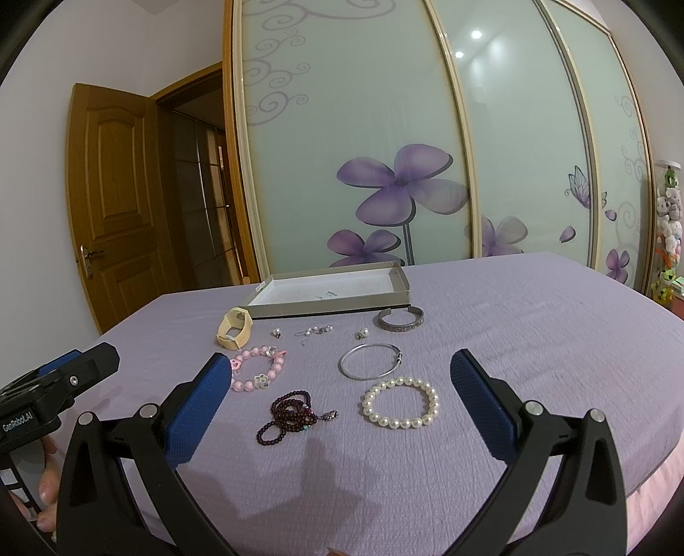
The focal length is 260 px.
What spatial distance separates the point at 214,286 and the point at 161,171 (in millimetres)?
1230

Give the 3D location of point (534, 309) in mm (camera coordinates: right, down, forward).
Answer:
(296, 47, 325)

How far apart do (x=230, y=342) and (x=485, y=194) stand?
3.253ft

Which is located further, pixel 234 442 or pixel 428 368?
pixel 428 368

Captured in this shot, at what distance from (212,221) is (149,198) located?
1.099 m

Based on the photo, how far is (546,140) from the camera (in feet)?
2.561

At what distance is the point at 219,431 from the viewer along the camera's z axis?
0.664 ft

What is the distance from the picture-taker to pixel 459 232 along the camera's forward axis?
91.6 cm

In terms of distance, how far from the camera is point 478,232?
0.896m

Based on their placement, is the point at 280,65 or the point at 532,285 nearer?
the point at 532,285

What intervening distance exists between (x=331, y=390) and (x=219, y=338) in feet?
0.649

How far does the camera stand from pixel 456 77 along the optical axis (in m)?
0.713

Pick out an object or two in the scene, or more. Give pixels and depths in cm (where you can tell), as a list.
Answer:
- pearl bracelet (400, 402)
- pink bead bracelet (257, 370)
- thin silver bangle (370, 362)
- shallow grey box (400, 282)
- cream watch (235, 329)
- wide silver cuff (400, 320): 37.6 cm

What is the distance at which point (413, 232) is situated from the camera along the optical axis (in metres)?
0.927

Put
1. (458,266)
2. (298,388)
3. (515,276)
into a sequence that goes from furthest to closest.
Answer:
(458,266) → (515,276) → (298,388)

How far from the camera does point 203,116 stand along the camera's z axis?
2040mm

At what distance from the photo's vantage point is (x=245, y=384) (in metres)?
0.261

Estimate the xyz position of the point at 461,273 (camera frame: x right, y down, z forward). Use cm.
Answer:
(25.4, -1.1, 52.1)
